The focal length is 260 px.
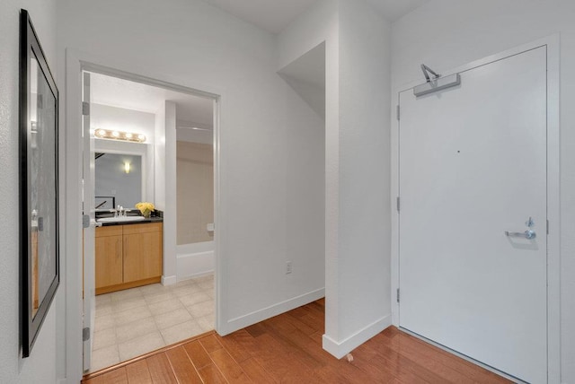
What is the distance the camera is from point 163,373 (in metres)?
1.77

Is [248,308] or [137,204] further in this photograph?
[137,204]

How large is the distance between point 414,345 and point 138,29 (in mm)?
3135

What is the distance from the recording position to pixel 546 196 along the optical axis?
159 centimetres

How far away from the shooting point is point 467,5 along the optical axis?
192cm

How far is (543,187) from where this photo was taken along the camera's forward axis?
161cm

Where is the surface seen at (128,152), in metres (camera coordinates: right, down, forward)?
(-2.38, -0.58, 3.92)

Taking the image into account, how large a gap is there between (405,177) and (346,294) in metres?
1.12

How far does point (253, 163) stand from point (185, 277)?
7.43 ft

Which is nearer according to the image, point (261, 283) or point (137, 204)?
point (261, 283)

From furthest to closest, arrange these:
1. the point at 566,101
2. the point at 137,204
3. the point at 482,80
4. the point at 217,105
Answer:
the point at 137,204 > the point at 217,105 > the point at 482,80 > the point at 566,101

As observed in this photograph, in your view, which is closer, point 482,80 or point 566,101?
point 566,101

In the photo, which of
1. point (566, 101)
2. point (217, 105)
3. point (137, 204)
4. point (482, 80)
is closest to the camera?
point (566, 101)

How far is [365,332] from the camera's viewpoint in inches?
84.5

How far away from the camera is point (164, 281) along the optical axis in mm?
3475

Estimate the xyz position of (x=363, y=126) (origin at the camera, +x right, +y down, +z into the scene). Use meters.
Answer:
(0.62, -0.54, 2.15)

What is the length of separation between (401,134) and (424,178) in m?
0.45

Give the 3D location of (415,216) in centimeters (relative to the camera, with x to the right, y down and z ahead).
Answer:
(108, 21, 222)

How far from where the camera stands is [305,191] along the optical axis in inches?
112

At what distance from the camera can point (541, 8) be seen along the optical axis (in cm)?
162

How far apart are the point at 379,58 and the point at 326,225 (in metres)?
1.54

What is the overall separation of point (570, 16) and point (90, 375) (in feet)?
12.1

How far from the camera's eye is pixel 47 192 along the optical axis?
1.13m
